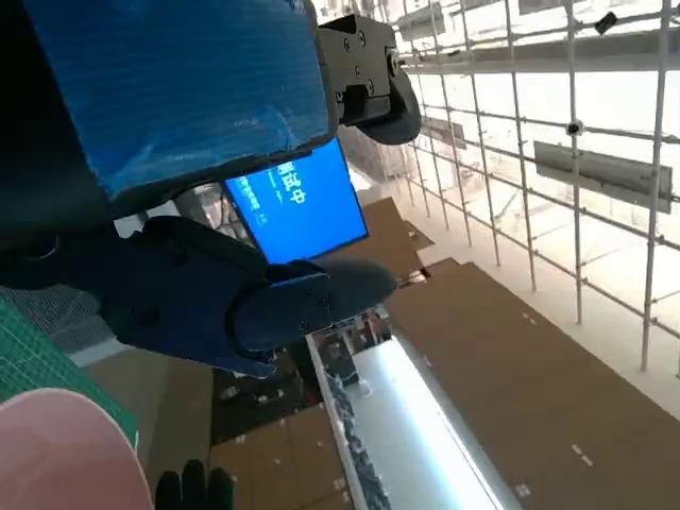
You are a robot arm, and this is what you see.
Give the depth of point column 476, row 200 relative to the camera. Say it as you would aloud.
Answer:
four hundred sixty-five centimetres
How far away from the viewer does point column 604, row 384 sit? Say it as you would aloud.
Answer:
two hundred fifty-seven centimetres
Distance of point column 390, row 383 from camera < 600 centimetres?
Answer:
yes
